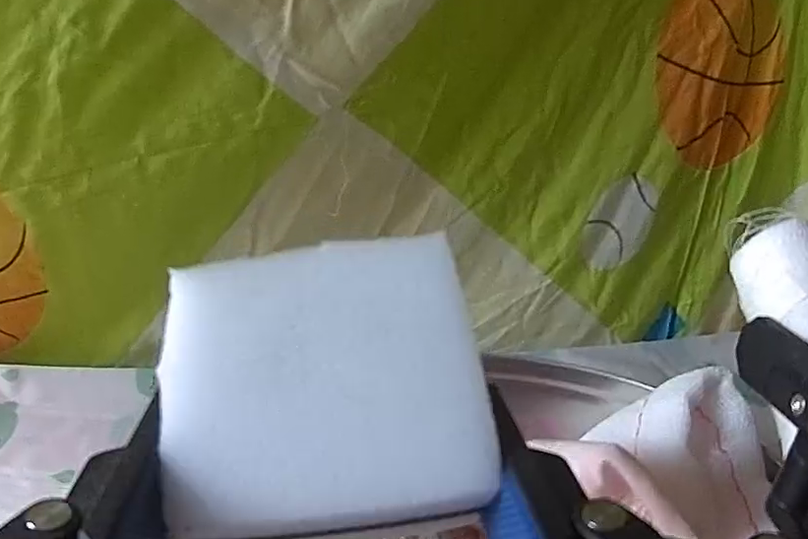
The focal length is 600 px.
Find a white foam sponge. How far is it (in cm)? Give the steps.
Location: (324, 398)
Edges: (161, 421), (481, 364)
Apparent size = √((481 − 161)² + (421 − 364)²) = 325 px
Real size ≈ 5.7 cm
Depth = focal length × real size ÷ apparent size = 600 × 5.7 ÷ 325 = 10.5 cm
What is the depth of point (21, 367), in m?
0.374
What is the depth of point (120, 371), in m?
0.379
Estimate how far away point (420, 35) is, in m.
0.327
